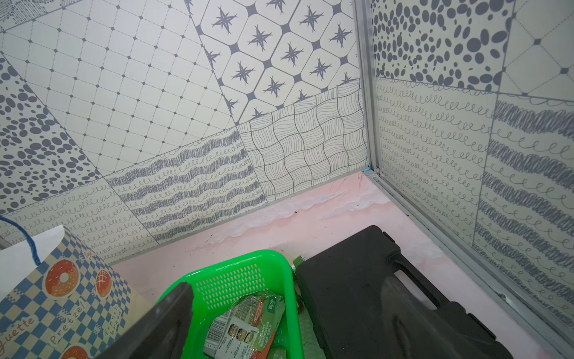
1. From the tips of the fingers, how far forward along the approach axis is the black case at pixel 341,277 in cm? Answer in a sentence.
The gripper's remaining advance to be level with the black case at pixel 341,277 is 17.0 centimetres.
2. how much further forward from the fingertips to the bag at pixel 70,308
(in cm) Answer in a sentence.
The remaining forward travel before the fingers are even with the bag at pixel 70,308 is 10.3 centimetres.
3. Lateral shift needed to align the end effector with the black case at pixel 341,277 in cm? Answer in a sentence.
The off-center distance of the black case at pixel 341,277 from the gripper centerline is 9.6 centimetres to the right.
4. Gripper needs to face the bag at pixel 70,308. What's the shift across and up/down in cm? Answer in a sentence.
Aligning the claw with the bag at pixel 70,308 in the end effector's frame takes 29.0 centimetres to the left and 18.4 centimetres down.
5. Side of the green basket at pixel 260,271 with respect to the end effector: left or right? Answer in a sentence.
To grasp the green basket, the jaws have to slide left.
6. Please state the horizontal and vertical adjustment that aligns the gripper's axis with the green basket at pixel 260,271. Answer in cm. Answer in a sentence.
To center the green basket at pixel 260,271 on the tool axis, the gripper moves 5.0 centimetres to the left and 24.8 centimetres down.
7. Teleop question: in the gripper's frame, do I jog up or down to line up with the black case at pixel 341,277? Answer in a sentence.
For pointing at the black case at pixel 341,277, the required vertical shift in the gripper frame is down.
